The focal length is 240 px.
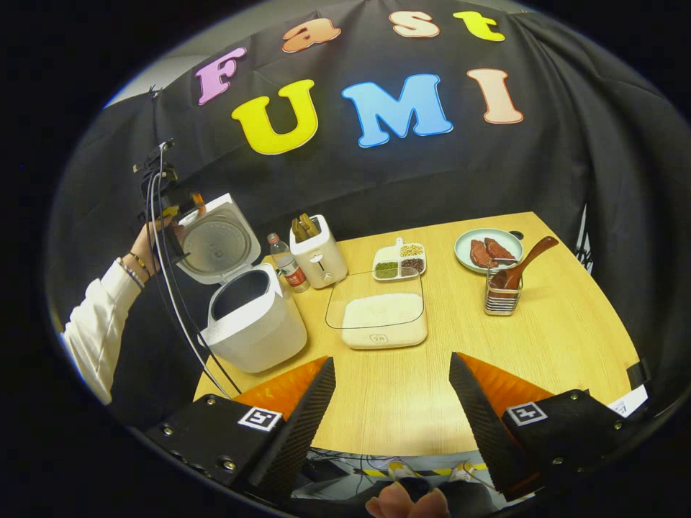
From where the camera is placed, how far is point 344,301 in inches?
22.78

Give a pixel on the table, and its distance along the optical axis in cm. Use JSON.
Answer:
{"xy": [560, 345], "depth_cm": 27.3}

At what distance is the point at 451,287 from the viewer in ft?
1.735

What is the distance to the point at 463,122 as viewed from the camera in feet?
1.971

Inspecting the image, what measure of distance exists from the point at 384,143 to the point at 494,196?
48.5 centimetres

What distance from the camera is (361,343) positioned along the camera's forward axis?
45.3 cm

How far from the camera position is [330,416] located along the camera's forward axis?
365 millimetres

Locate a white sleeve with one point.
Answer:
(96,331)

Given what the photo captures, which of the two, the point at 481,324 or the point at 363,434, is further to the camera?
the point at 481,324

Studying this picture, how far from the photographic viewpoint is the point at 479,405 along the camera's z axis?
0.237 ft

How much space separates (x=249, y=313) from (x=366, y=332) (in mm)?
258

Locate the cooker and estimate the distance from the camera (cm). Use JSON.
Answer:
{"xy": [250, 316], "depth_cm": 45.6}

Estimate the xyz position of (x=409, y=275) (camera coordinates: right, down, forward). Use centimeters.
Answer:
(17.0, 5.1, 59.7)

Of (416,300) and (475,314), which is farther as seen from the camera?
(416,300)

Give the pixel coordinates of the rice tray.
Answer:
[381, 320]

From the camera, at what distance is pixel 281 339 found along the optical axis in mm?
488

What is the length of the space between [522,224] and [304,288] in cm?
76.9

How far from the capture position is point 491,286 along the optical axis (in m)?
0.398

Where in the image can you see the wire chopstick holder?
(502, 296)

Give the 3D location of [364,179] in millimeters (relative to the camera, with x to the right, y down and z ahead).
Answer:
(60, -330, 802)

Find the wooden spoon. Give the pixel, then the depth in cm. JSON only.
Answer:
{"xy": [541, 247], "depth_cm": 31.0}

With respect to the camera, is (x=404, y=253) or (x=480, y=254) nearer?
(x=480, y=254)

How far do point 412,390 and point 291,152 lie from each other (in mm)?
883
